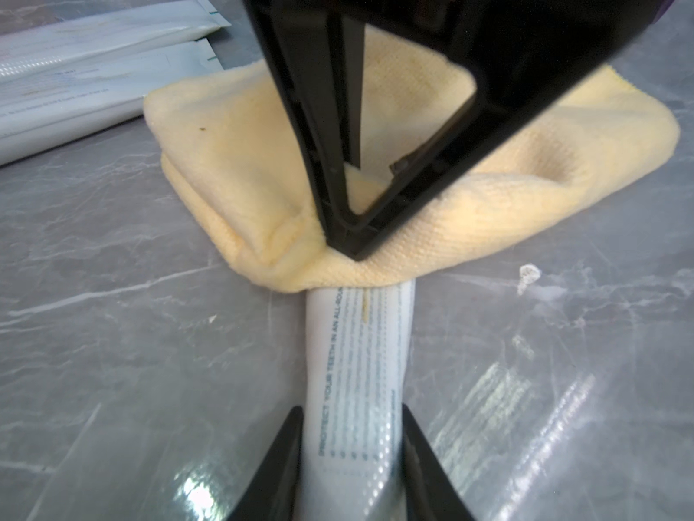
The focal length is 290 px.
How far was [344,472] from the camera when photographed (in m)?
0.076

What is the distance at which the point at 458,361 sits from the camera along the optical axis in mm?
105

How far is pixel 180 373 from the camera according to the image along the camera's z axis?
109mm

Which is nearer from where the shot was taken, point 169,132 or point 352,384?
point 352,384

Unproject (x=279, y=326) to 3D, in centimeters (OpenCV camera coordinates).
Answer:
(-2.6, 2.4, 11.3)

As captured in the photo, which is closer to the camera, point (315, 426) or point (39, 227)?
point (315, 426)

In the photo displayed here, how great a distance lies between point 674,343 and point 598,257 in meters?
0.036

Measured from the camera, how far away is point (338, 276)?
10.1 cm

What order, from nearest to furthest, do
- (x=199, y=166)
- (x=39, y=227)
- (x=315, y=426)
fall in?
(x=315, y=426) → (x=199, y=166) → (x=39, y=227)

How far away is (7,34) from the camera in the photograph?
0.686 ft

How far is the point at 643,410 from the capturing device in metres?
0.096

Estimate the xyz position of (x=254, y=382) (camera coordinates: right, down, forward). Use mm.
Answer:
(-33, 41, 106)

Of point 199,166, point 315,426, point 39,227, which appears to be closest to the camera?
point 315,426

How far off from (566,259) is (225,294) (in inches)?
5.53

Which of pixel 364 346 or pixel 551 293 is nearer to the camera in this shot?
pixel 364 346

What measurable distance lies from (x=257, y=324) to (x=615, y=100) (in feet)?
0.601

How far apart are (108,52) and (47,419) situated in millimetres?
176

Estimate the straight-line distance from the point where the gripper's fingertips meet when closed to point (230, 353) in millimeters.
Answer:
50

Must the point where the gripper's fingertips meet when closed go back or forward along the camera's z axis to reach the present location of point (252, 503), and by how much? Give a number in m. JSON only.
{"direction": "back", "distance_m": 0.035}

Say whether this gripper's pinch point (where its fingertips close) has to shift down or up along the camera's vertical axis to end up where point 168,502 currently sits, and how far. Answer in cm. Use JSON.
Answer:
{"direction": "down", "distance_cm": 2.2}

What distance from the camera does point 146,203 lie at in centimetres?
14.0

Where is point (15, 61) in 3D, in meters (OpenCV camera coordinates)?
(-0.173, -0.098, 0.152)

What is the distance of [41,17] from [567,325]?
0.380m

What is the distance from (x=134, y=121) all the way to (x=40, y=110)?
3.8 cm

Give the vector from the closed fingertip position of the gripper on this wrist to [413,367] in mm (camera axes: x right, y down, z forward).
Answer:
(23, -13, 10)

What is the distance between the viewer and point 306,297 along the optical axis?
110 millimetres

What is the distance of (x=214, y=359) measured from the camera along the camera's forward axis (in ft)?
0.360
